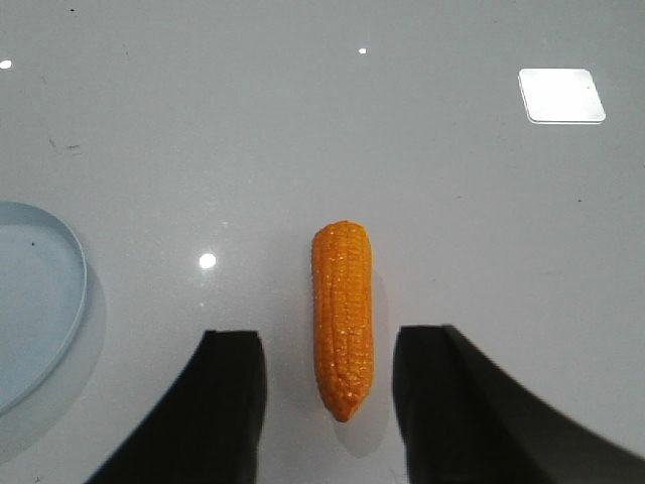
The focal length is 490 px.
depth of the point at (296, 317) 36.6 centimetres
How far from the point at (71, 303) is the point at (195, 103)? 22.3 centimetres
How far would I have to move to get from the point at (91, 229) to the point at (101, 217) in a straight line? 1.3 centimetres
